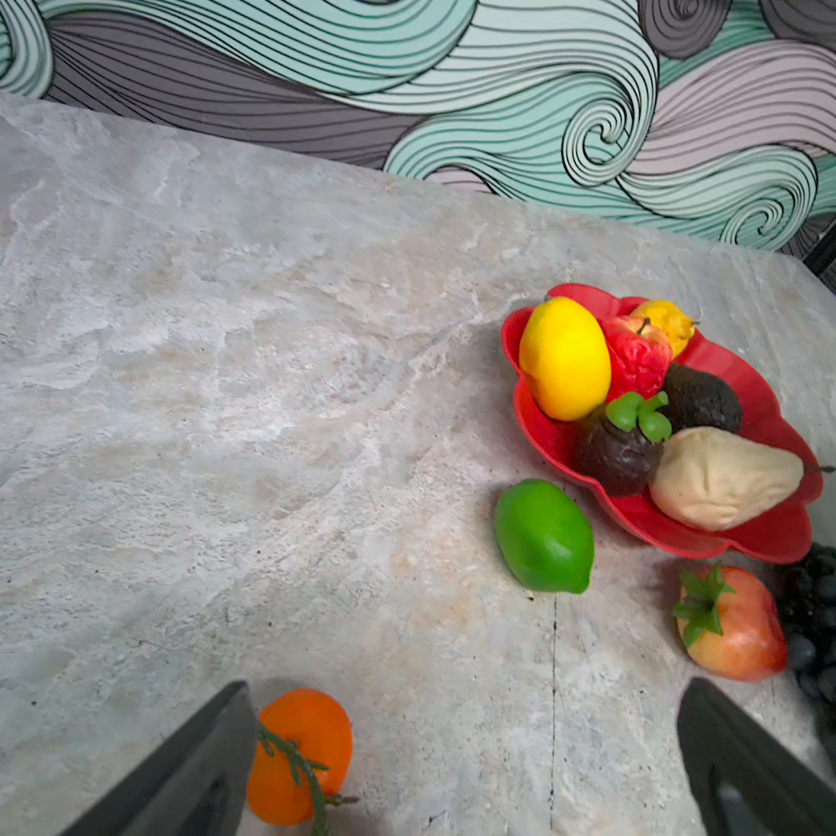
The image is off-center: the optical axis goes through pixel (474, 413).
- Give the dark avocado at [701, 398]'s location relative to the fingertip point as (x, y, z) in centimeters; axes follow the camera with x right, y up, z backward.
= (18.2, 7.3, -26.8)
